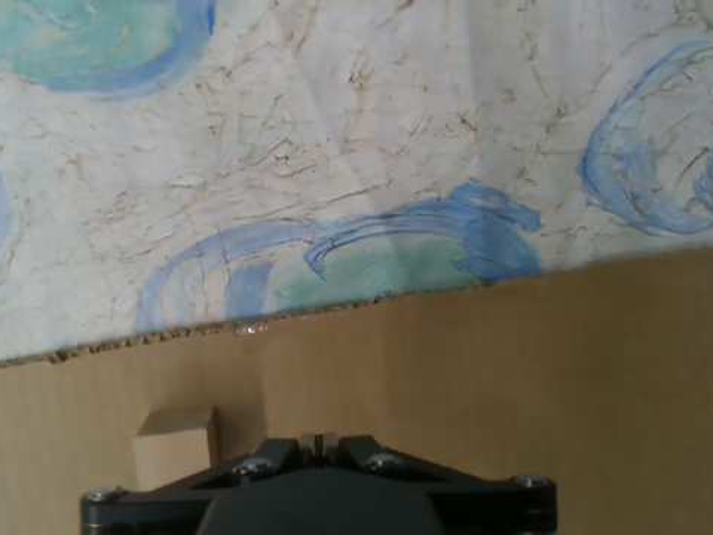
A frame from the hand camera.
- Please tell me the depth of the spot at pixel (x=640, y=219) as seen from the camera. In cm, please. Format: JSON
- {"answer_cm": 32.3}
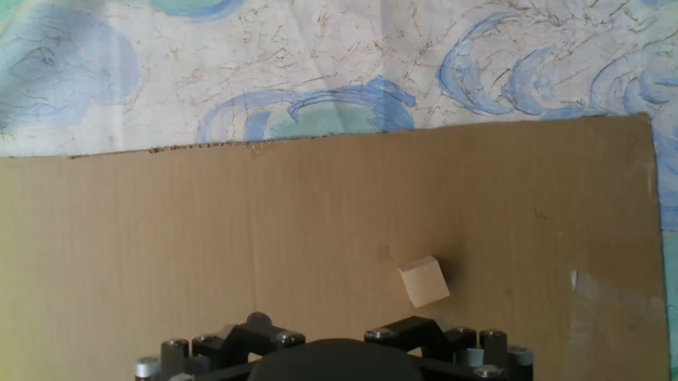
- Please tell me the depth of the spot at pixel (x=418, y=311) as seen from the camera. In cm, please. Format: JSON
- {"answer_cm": 42.0}
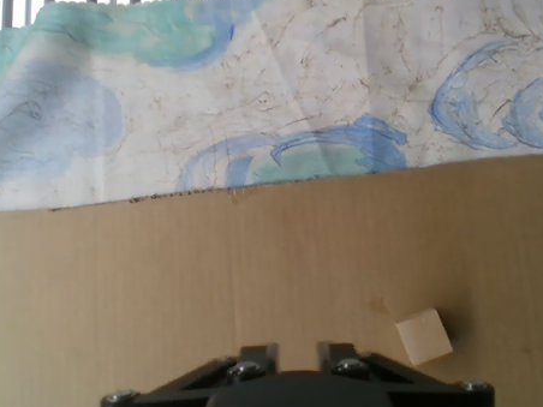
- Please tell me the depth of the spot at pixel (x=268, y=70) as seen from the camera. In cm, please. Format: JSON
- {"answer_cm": 45.9}
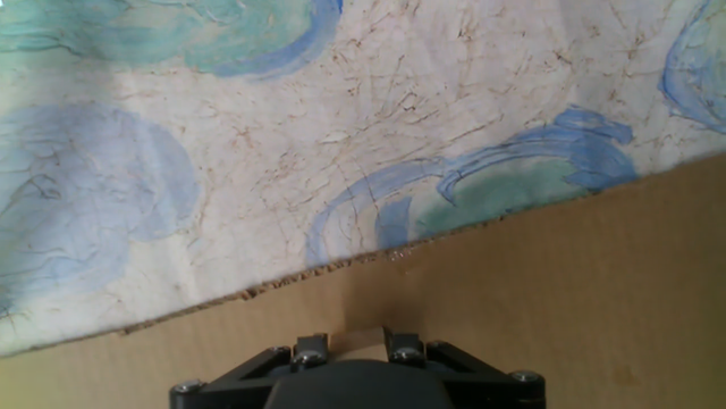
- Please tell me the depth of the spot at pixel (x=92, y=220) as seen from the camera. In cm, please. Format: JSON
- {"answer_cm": 27.6}
